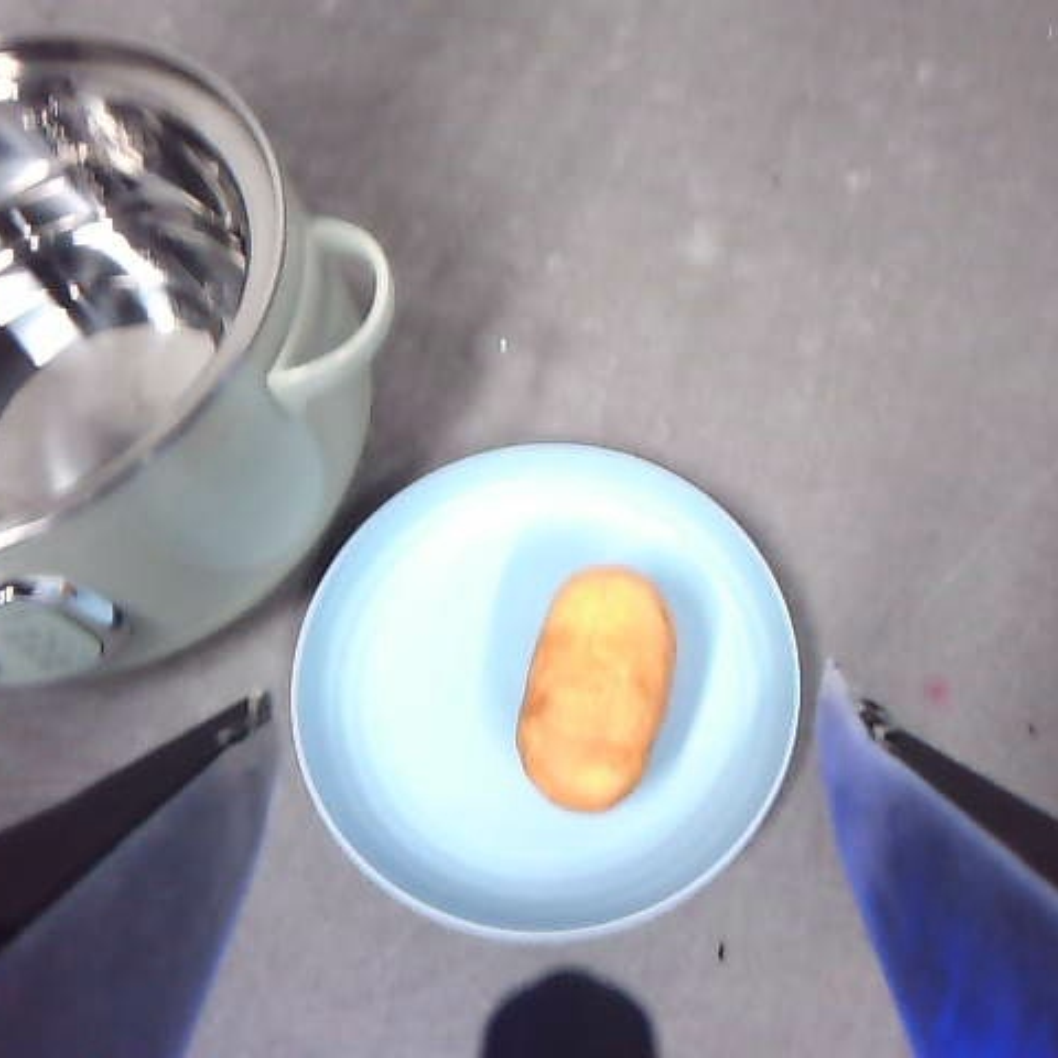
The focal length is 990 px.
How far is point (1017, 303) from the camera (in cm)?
46.6
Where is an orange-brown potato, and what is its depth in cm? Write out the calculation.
Location: (596, 686)
Edges: (568, 807), (628, 570)
Span in pixels = √((628 - 568)² + (807 - 570)²) = 244 px
True span ≈ 8.8 cm
Depth = focal length × true span / span in pixels = 990 × 8.8 / 244 = 35.7 cm
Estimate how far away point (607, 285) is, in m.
0.490
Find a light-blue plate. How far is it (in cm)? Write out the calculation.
Location: (406, 706)
Edges: (292, 692), (801, 692)
Span in pixels = 801 - 292 = 509 px
True span ≈ 19.9 cm
Depth = focal length × true span / span in pixels = 990 × 19.9 / 509 = 38.7 cm
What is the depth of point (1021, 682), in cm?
39.5
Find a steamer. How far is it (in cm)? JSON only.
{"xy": [76, 355], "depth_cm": 47.0}
